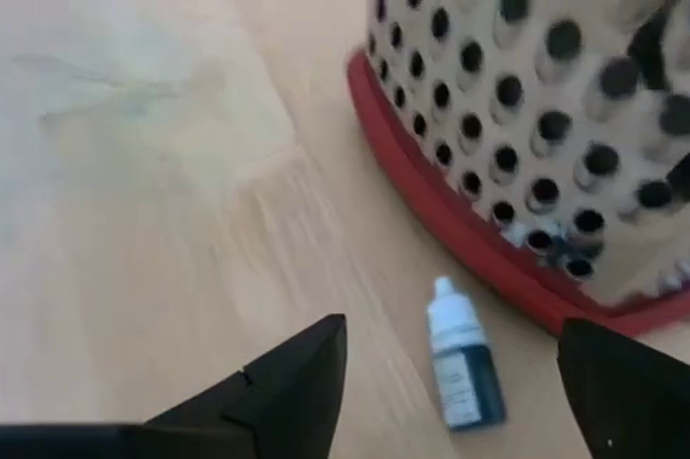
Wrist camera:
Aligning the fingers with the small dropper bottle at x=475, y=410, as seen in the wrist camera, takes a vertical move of 2.9 centimeters down.
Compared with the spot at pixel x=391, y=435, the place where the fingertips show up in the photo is higher.
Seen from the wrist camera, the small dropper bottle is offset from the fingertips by 0.8 centimeters right.
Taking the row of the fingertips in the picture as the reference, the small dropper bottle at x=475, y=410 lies below it.
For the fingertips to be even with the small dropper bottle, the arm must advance 0.6 centimeters.
